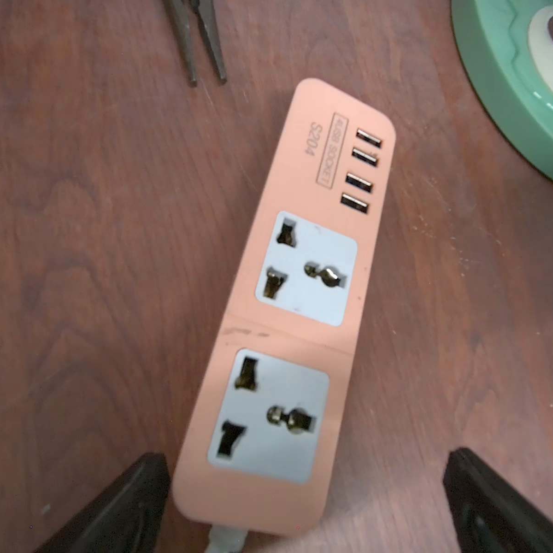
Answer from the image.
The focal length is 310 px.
Quick one: fingertip distance to the peach power strip at (255, 461)?
0.7 inches.
how much sideways and how much vertical for the gripper to target the peach-pink rectangular plastic power strip at (329, 171)
Just 0.3 inches to the right and 2.7 inches up.
Along the gripper's pointing direction, would the peach-pink rectangular plastic power strip at (329, 171) lie beyond a 5.7 inches advance?
No.
